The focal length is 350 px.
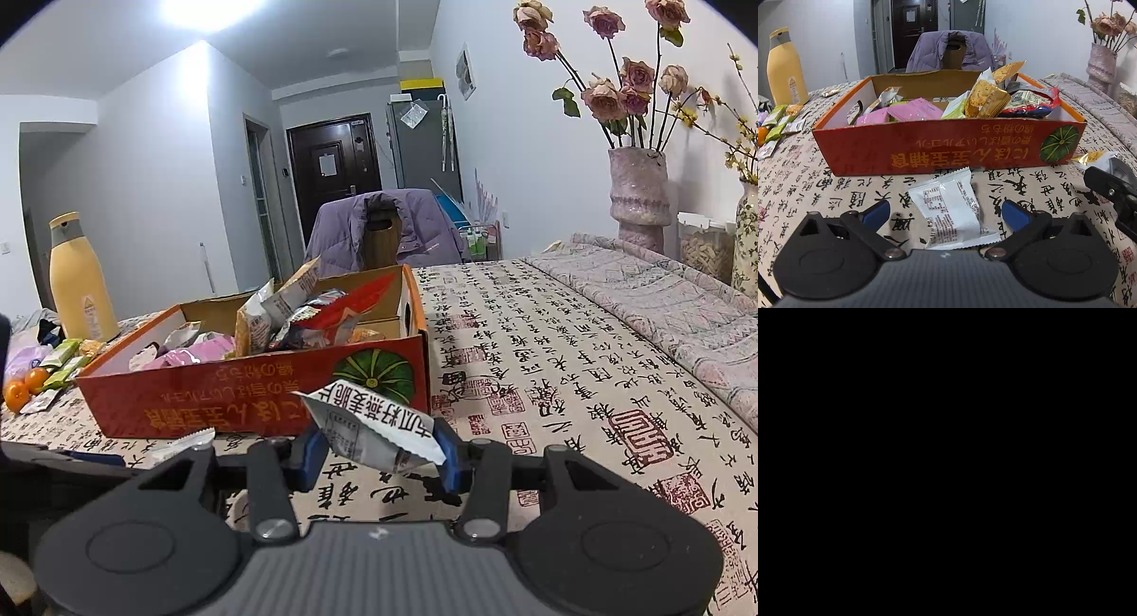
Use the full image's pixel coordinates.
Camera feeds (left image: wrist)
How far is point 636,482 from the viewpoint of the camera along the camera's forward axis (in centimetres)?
15.2

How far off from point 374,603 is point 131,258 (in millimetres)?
3584

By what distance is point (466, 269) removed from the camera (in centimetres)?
67.6

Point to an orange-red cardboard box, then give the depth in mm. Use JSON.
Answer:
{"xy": [227, 403], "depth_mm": 241}

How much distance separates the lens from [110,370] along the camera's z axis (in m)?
0.292

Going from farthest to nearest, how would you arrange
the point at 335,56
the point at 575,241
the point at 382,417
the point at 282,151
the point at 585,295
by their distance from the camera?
the point at 282,151 > the point at 335,56 > the point at 575,241 > the point at 585,295 > the point at 382,417

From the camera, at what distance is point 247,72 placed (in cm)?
291.6

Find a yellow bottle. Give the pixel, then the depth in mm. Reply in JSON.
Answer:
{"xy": [82, 280], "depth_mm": 540}

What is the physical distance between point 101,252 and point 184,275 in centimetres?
108.1

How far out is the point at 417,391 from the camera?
0.770ft

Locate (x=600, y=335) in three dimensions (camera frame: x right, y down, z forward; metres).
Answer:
(0.237, -0.007, 0.326)

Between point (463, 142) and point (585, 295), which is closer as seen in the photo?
point (585, 295)

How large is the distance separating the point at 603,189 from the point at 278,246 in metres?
3.673

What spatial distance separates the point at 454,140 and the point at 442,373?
3.010 meters

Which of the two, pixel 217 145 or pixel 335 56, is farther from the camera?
pixel 335 56

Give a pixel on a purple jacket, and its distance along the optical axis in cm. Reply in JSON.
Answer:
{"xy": [427, 224], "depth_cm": 120.1}

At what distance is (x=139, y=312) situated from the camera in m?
2.844

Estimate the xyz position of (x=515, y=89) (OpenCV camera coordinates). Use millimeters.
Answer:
(591, -1104, 1163)

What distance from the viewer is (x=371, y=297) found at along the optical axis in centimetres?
25.4

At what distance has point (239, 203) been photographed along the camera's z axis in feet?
9.479
